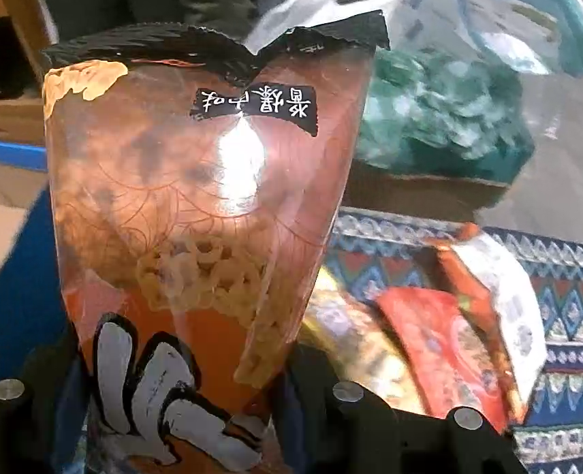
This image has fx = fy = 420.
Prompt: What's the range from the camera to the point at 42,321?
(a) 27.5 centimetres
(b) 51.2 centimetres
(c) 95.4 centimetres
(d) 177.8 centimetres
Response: (a) 27.5 centimetres

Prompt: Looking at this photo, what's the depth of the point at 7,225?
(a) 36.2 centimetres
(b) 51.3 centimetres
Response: (a) 36.2 centimetres

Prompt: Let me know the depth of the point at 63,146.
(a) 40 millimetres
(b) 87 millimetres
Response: (b) 87 millimetres

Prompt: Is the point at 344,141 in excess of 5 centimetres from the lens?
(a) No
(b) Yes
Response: (b) Yes

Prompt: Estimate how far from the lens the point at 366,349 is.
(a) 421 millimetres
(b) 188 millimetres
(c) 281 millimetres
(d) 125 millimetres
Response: (c) 281 millimetres

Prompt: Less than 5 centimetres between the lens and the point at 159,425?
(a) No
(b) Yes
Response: (a) No

